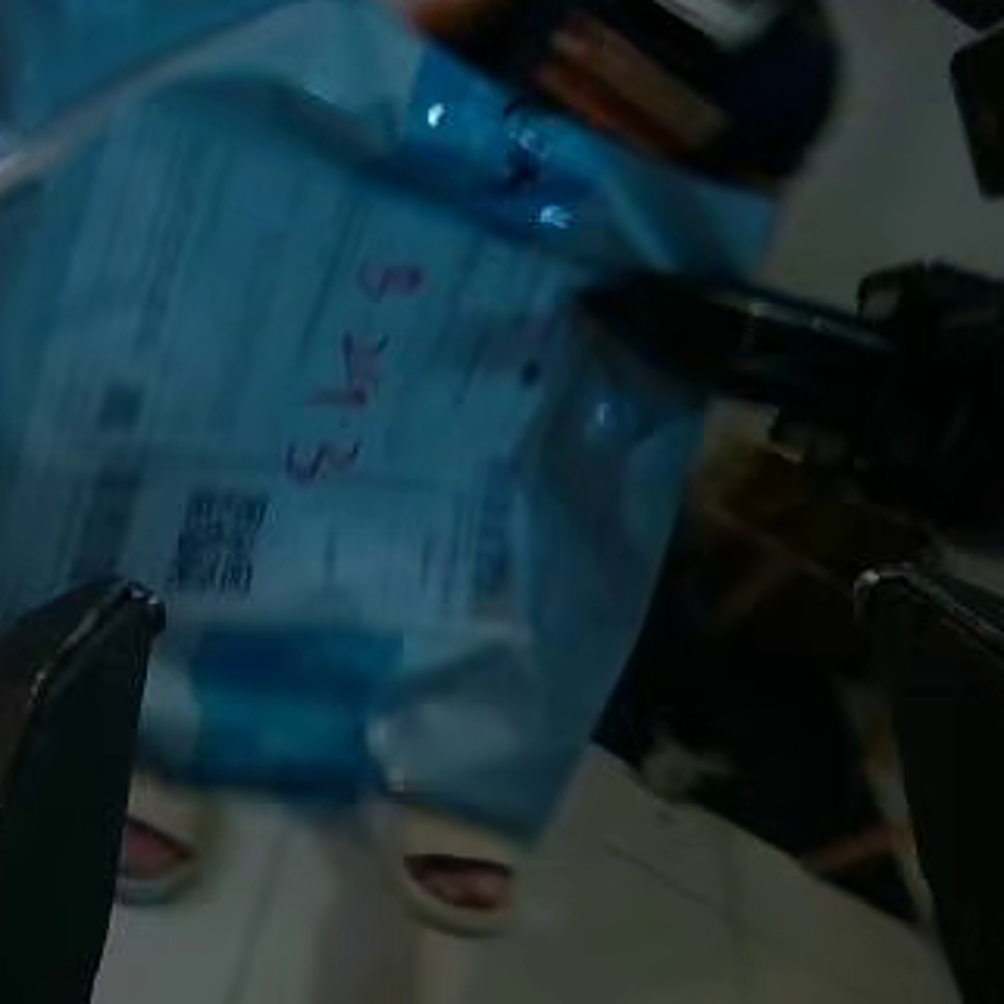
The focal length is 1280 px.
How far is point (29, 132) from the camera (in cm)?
22.8
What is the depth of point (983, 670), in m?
0.09
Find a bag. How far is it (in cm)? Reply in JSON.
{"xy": [289, 376], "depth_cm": 25.8}
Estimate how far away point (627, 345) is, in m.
0.28
